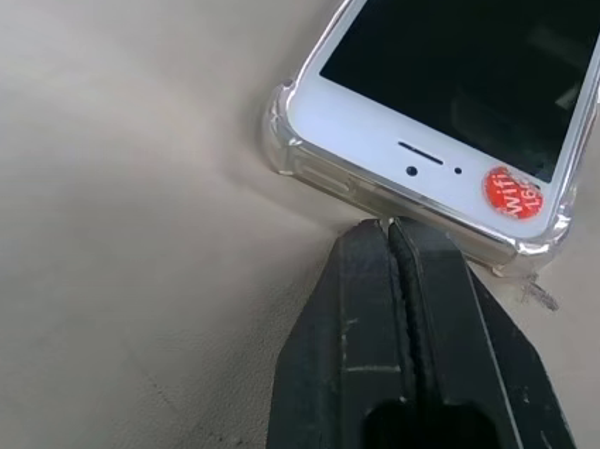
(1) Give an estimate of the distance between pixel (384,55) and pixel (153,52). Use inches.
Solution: 1.9 inches
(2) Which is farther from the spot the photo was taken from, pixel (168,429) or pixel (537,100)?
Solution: Pixel (537,100)
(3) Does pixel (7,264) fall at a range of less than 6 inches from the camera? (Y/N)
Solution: Y
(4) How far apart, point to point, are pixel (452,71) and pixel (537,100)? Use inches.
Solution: 0.8 inches
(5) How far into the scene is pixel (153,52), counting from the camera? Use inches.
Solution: 4.6 inches
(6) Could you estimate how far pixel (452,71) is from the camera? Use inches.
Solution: 4.5 inches
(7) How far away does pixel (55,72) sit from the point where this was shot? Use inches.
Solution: 4.4 inches
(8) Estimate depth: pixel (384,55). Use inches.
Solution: 4.5 inches
